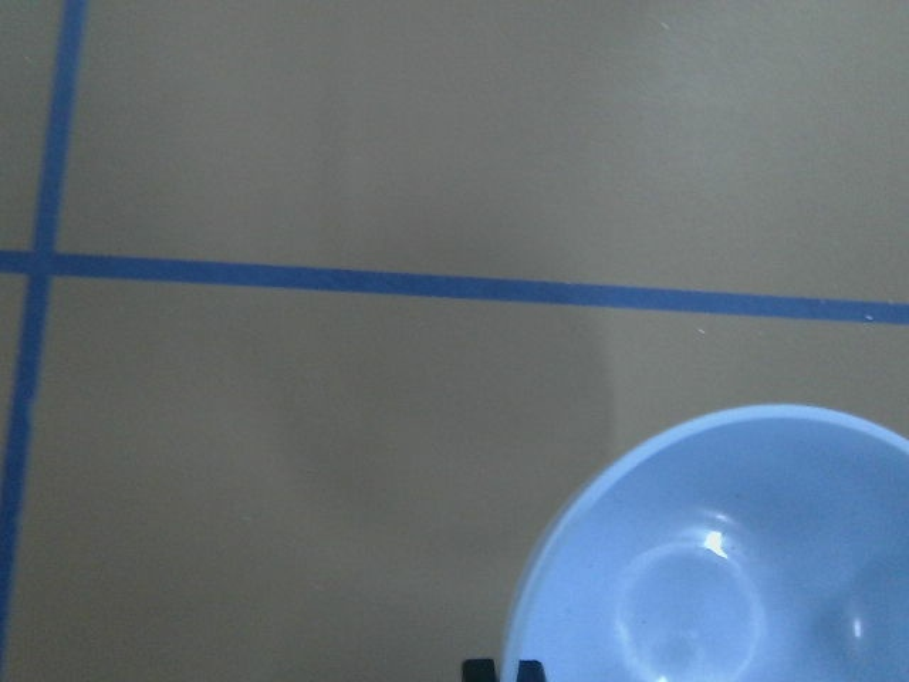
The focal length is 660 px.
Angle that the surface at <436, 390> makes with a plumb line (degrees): 90
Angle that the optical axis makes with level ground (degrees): 85
